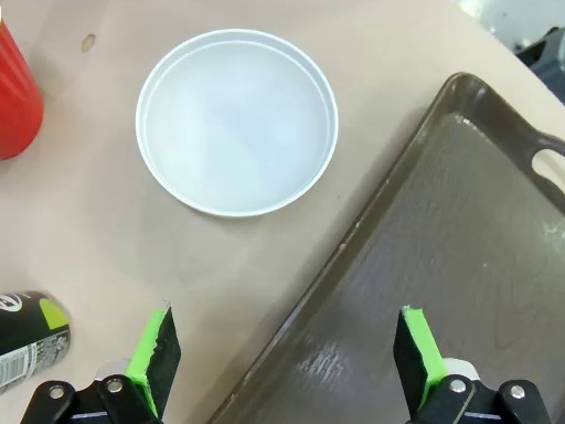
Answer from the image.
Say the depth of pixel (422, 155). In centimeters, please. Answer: 27.7
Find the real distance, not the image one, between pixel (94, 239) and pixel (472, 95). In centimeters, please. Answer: 29.2
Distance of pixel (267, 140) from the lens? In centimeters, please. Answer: 26.5
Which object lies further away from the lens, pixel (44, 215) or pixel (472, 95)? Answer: pixel (472, 95)
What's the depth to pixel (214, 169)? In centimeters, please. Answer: 25.7
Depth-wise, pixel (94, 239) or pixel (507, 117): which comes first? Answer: pixel (94, 239)
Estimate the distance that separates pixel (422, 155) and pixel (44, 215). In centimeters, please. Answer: 26.8
